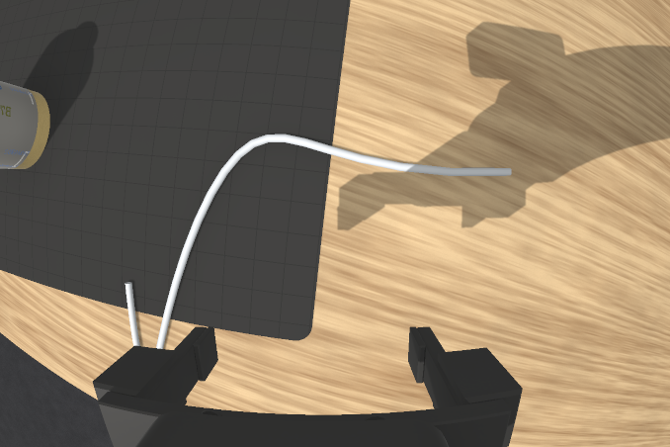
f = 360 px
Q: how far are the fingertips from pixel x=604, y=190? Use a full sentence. The distance from the fingertips to pixel x=604, y=190 is 24.7 centimetres.
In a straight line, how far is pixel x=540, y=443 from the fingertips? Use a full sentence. Right now, pixel x=540, y=443 is 27.3 centimetres from the gripper tips.
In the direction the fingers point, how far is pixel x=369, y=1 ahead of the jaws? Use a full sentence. Along the gripper's pointing direction, pixel x=369, y=1 lies ahead of the fingertips by 11.2 centimetres.
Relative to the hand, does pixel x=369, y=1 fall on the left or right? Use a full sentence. Relative to my fingers, pixel x=369, y=1 is on my right.
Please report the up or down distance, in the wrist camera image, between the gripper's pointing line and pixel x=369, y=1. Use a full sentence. To bring the jaws onto pixel x=369, y=1 vertically in the wrist view, the gripper should travel 18.3 centimetres up.
